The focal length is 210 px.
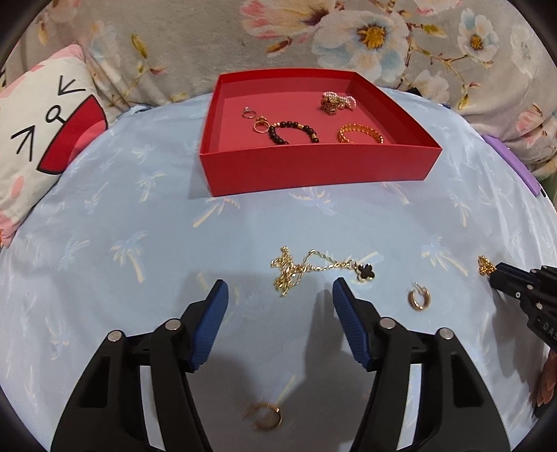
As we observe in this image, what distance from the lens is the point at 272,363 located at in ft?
0.333

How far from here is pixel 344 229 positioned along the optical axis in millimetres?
163

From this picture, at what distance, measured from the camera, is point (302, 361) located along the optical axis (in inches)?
4.02

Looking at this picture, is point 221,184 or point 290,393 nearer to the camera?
point 290,393

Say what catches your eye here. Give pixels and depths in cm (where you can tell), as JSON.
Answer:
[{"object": "floral blanket", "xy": [383, 38]}, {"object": "dark beaded bracelet", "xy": [292, 132]}, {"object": "cartoon pillow", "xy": [45, 132]}, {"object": "orange-gold bracelet", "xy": [360, 134]}, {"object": "black clover pendant", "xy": [366, 271], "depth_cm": 13.8}]

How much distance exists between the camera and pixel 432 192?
19.6cm

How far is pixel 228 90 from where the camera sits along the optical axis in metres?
0.306

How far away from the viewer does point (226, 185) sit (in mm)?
179

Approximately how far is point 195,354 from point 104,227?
183mm

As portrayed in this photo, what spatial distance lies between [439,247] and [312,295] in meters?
0.126

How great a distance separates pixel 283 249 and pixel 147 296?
0.105 m

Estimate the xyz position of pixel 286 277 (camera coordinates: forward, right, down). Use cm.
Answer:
(13.8, 0.5, 3.4)

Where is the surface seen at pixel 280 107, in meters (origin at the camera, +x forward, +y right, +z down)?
(0.292, 0.003, -0.181)

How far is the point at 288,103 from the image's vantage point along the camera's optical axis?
0.984 feet

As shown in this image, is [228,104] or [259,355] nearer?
[259,355]

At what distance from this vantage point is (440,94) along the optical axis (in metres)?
0.363

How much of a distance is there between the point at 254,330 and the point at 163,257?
0.088 m
